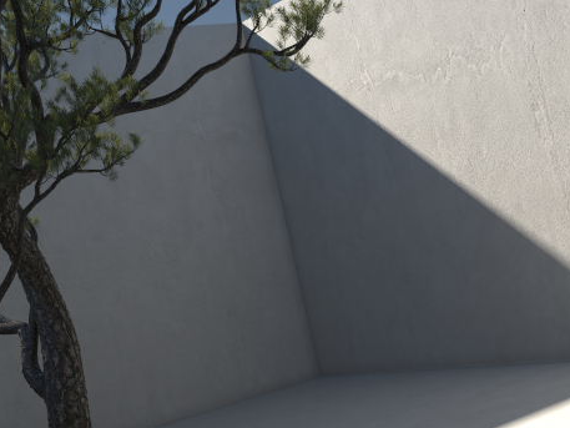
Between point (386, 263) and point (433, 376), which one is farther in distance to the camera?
point (386, 263)

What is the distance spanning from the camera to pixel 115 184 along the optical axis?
7716 millimetres

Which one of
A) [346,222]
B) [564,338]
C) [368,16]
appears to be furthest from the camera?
[346,222]

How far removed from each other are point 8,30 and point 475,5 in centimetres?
292

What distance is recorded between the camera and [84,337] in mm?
7424

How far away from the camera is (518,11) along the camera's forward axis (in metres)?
6.23

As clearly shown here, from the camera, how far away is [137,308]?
302 inches

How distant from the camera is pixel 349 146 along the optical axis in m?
7.66

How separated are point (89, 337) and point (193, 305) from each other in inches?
32.2

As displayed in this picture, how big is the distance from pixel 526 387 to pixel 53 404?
105 inches

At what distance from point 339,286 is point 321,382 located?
2.32 feet

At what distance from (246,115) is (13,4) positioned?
15.2 feet

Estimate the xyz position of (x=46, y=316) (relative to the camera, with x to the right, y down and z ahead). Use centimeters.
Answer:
(-90, 39, 426)

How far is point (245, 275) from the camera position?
8177 mm

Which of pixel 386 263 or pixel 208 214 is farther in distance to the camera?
pixel 208 214

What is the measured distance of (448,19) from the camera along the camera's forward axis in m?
6.69

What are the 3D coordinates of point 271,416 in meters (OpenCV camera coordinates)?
(-0.08, 1.26, 6.85)

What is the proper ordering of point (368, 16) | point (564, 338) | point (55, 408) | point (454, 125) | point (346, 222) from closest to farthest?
point (55, 408) < point (564, 338) < point (454, 125) < point (368, 16) < point (346, 222)

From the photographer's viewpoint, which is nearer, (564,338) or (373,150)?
(564,338)

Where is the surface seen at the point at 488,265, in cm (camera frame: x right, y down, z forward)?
(126, 32, 673)

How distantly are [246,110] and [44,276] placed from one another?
427 centimetres

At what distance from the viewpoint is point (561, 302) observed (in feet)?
20.6

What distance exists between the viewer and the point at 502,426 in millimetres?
4872
